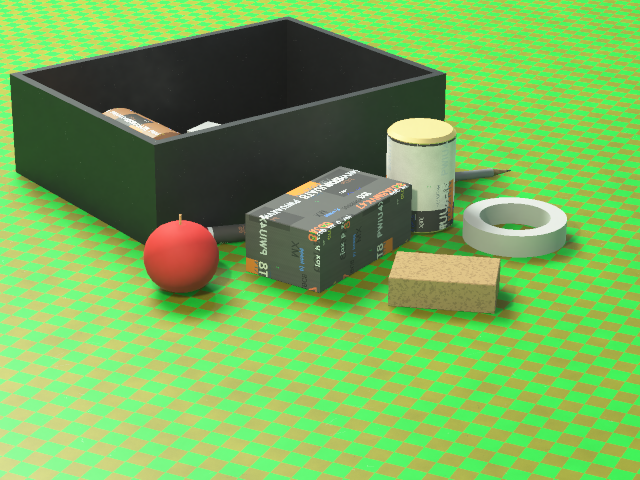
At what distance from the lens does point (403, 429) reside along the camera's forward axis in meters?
1.543

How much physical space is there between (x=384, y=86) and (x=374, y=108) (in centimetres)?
2.9

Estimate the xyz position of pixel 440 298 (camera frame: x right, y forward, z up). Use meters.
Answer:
(0.118, 1.760, -0.057)

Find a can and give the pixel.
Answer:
(424, 169)

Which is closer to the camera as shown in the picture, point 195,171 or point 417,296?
point 417,296

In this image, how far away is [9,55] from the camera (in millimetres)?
2534

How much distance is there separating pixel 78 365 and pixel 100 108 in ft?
1.847

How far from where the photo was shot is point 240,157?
1.921m

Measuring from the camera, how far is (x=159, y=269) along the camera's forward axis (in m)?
1.766

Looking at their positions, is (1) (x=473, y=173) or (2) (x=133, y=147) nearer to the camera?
(2) (x=133, y=147)

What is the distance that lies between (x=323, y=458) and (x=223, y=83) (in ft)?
2.781

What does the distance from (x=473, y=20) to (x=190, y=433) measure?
1.321 meters

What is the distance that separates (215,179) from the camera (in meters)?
1.909

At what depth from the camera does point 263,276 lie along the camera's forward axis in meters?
1.837

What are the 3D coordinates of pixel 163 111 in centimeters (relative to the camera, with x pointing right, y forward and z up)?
(-19.1, 220.2, 15.7)

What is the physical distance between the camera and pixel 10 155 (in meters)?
2.160

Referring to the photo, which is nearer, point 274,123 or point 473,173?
point 274,123

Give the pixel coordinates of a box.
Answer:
[328,228]

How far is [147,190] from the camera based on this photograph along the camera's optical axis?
187.7 centimetres
